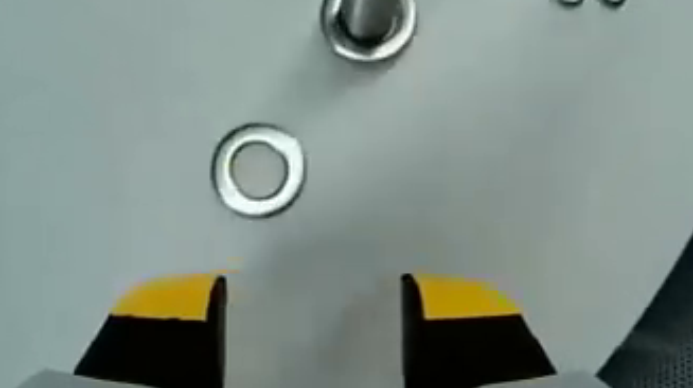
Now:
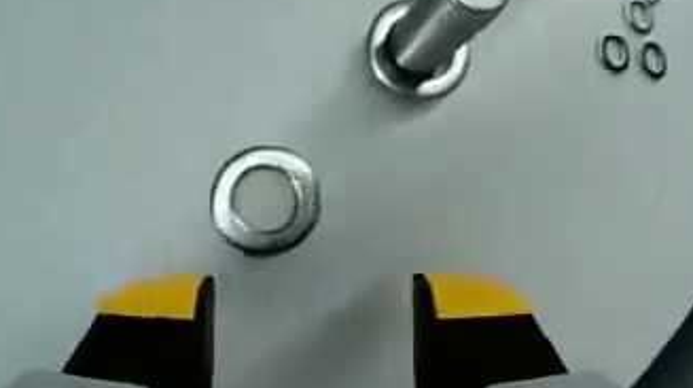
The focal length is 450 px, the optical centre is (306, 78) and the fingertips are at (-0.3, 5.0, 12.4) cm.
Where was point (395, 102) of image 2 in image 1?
[356, 67]
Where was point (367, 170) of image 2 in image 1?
[342, 131]
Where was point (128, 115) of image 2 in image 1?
[130, 119]
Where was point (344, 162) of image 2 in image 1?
[320, 126]
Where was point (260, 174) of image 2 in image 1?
[251, 149]
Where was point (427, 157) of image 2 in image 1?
[394, 116]
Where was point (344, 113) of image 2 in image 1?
[312, 83]
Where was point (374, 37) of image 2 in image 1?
[327, 9]
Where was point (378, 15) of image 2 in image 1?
out of view
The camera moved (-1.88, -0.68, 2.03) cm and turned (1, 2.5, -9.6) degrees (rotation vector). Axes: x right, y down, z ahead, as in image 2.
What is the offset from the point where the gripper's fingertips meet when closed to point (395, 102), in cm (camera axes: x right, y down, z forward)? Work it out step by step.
In image 1: (356, 67)
Lens distortion: small
With the camera's turn undone = (356, 67) rotated by (-1, -2.5, 9.6) degrees = (337, 82)
Disparity in x = 337 - 395 = -58 px
Pixels from centre = 337 - 306 = 31 px
Depth = (focal length * move right - pixels from centre * move ahead) / disparity = (450 * (-1.88) - 31 * 2.03) / (-58) = (-846 - 62.93) / (-58) = -908.93 / (-58) = 15.7 cm
Right of the camera = (x - centre x) * depth / focal length = (395 - 306) * 15.7 / 450 = 3.1 cm
Down from the camera = (y - centre y) * depth / focal length = (102 - 78) * 15.7 / 450 = 0.8 cm
From the fingertips = (right, down, depth) - fingertips = (3.1, 0.8, 15.7) - (-0.3, 5.0, 12.4) = (3.4, -4.2, 3.3) cm
Between the fingers? no
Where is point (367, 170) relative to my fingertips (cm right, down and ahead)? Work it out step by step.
In image 1: (342, 131)
Lens distortion: small
With the camera's turn undone = (342, 131) rotated by (-1, -2.5, 9.6) degrees = (312, 142)
Disparity in x = 312 - 367 = -55 px
Pixels from centre = 312 - 306 = 6 px
Depth = (focal length * move right - pixels from centre * move ahead) / disparity = (450 * (-1.88) - 6 * 2.03) / (-55) = (-846 - 12.18) / (-55) = -858.18 / (-55) = 15.6 cm
Right of the camera = (x - centre x) * depth / focal length = (367 - 306) * 15.6 / 450 = 2.1 cm
Down from the camera = (y - centre y) * depth / focal length = (170 - 78) * 15.6 / 450 = 3.2 cm
From the fingertips = (right, down, depth) - fingertips = (2.1, 3.2, 15.6) - (-0.3, 5.0, 12.4) = (2.4, -1.8, 3.2) cm
Between the fingers? no
